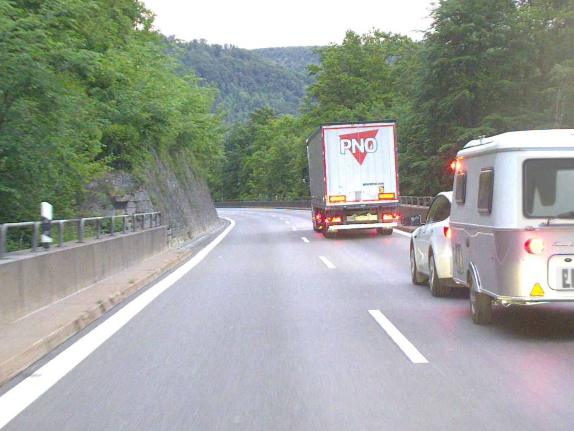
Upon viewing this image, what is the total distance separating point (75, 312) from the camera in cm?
1807

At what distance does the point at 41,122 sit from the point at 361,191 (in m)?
14.2

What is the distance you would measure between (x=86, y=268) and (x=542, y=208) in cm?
958

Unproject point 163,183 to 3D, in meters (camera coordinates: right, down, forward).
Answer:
(-4.31, -1.12, 50.76)

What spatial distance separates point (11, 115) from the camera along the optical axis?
36.7 m

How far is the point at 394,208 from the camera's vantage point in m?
49.4

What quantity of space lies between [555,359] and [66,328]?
5.43m

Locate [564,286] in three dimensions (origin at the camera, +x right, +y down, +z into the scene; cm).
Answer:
(272, 69, 1431)

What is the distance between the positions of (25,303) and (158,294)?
7.06m

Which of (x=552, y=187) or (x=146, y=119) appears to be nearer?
(x=552, y=187)

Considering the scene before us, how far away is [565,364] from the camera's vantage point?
13857mm

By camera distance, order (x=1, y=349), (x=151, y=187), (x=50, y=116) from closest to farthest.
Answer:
(x=1, y=349) → (x=50, y=116) → (x=151, y=187)

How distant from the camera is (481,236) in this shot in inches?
688

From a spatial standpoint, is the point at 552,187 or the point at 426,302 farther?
the point at 426,302

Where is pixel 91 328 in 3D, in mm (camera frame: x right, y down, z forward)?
(-2294, 1311, 17088)

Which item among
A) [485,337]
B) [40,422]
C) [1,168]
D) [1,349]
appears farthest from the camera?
[1,168]

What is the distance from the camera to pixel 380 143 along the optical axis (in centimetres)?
4893

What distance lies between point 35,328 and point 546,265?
5604mm

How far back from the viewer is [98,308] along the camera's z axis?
1893 centimetres

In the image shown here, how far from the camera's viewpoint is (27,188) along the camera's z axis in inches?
1362

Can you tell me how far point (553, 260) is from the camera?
14.3m

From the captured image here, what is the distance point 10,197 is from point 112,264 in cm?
1111

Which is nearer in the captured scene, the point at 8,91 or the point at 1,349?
the point at 1,349
